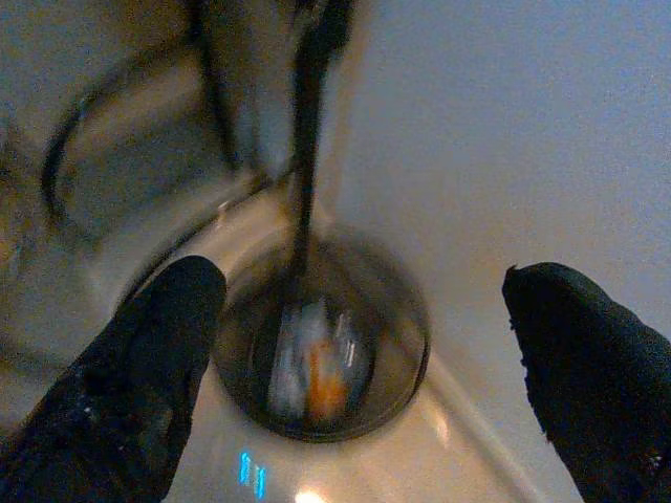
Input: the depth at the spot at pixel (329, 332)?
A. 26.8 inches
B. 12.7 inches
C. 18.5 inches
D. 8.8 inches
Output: A
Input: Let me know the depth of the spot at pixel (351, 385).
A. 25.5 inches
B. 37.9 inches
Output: A
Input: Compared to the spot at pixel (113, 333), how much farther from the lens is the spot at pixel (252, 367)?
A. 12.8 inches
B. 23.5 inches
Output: B
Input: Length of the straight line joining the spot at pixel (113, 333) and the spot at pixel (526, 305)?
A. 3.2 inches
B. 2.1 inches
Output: A
